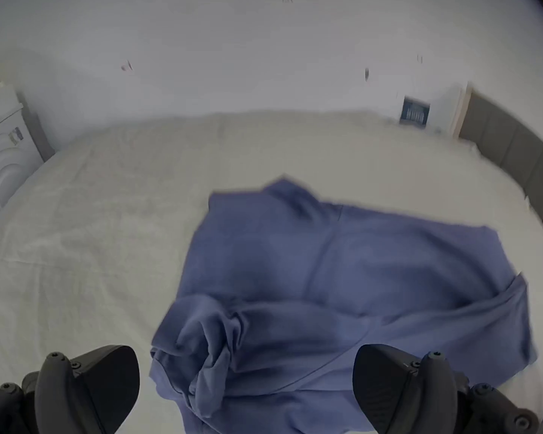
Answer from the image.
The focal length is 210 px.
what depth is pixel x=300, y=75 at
Its depth is about 756 millimeters.
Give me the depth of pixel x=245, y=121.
The depth is 683 millimeters.
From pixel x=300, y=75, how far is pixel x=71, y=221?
Best guess: 898 millimeters.
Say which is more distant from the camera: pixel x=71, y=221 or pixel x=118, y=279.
pixel x=71, y=221
